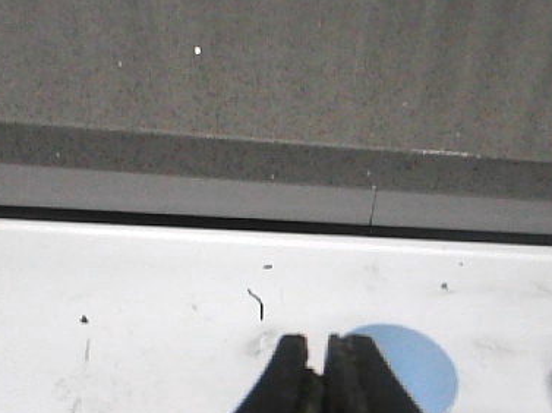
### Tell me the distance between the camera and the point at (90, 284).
roughly 56.2 cm

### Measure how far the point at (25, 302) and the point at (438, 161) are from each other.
roughly 33.4 cm

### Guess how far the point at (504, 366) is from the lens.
roughly 51.7 cm

